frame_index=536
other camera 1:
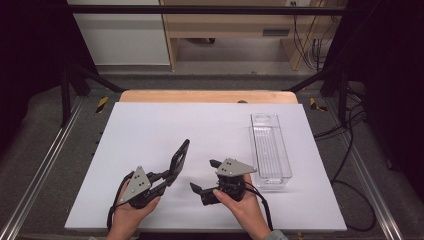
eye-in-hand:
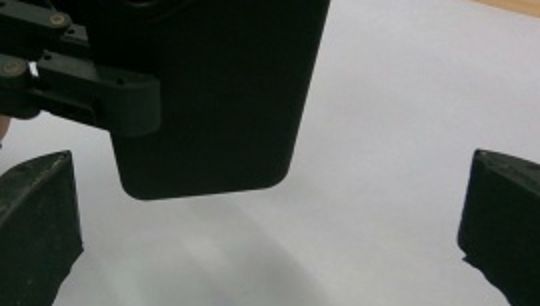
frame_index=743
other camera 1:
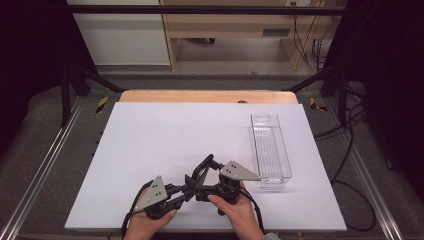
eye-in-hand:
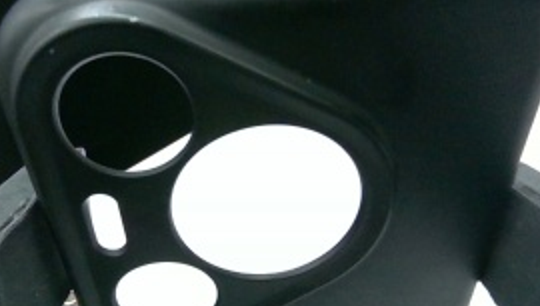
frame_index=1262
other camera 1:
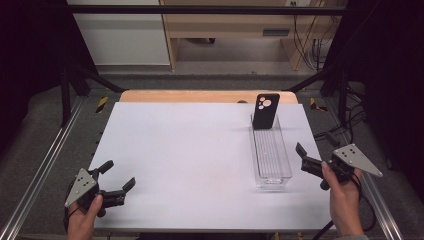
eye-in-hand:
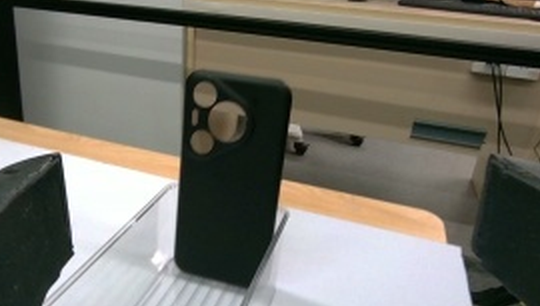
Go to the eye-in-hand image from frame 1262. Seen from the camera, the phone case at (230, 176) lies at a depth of 31.5 cm.
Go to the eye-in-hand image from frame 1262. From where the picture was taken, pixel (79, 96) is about 171.7 cm away.
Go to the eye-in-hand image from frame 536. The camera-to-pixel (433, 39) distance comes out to 39.6 cm.
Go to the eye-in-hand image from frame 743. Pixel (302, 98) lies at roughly 6.3 cm from the camera.
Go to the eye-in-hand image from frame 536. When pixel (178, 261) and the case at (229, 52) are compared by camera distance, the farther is pixel (178, 261).
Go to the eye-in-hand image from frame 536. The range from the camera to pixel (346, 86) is 34.7 cm.
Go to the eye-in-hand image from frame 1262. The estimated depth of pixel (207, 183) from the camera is 32.0 cm.
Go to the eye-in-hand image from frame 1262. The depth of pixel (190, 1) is 143.8 cm.
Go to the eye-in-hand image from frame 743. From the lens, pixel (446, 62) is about 6.3 cm away.
